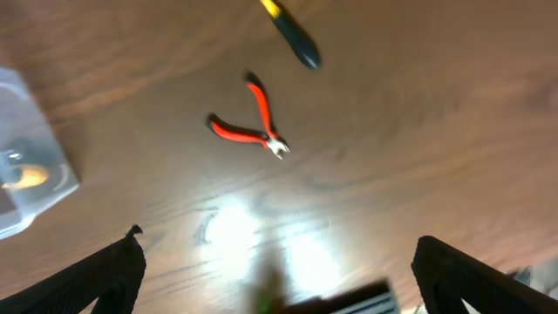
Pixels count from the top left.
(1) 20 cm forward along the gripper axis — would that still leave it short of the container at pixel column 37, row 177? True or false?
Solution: True
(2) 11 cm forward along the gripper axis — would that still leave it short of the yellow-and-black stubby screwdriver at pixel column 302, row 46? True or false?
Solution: True
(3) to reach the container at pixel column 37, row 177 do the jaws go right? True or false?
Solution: False
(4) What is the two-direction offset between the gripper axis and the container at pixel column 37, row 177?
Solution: Left by 31.0 cm, down by 10.4 cm
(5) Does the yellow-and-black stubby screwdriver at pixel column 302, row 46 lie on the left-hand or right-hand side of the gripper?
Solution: Right
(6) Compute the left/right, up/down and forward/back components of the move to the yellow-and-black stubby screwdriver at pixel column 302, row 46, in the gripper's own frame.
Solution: Right by 2.9 cm, up by 5.0 cm, forward by 27.6 cm
